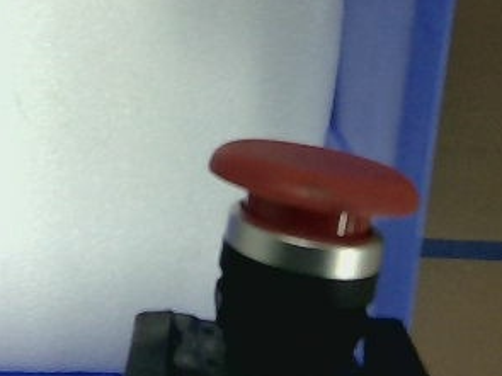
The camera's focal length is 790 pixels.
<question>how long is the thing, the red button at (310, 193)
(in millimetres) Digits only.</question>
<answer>39</answer>
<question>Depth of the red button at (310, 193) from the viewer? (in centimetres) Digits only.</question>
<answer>14.4</answer>
